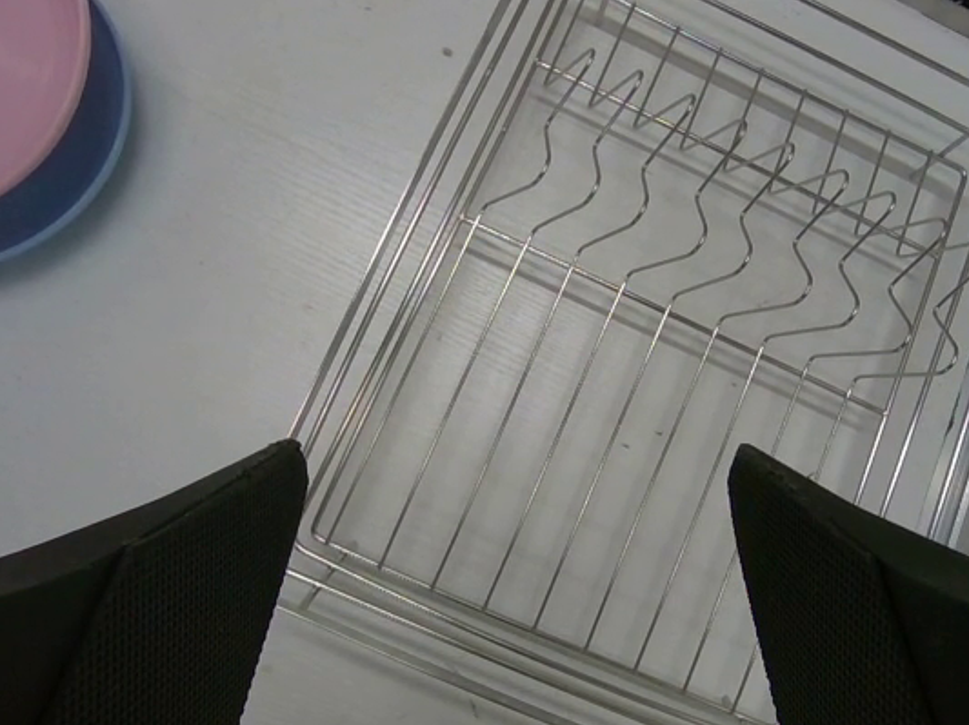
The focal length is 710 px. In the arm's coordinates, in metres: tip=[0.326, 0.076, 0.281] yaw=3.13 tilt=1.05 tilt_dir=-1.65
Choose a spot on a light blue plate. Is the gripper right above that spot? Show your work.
Light blue plate: at (62, 188)
Going straight down, the gripper lands at: (479, 480)
Error right in the picture ≈ -0.229 m
Error up in the picture ≈ 0.153 m
Picture right, in the arm's axes = (cos(yaw), sin(yaw)) = (cos(3.13), sin(3.13)) = (-1.000, 0.012)
Picture up, in the arm's axes = (-sin(yaw), cos(yaw)) = (-0.012, -1.000)
Move = error right × picture right + error up × picture up = -0.229 × (-1.000, 0.012) + 0.153 × (-0.012, -1.000) = (0.227, -0.156) m
Goal = tip + move = (0.326, 0.076) + (0.227, -0.156) = (0.553, -0.080) m
Length of the move = √(0.227² + (-0.156)²) = 0.275 m
Lined up (within 0.02 m)? 0.275 ≥ 0.02, so no
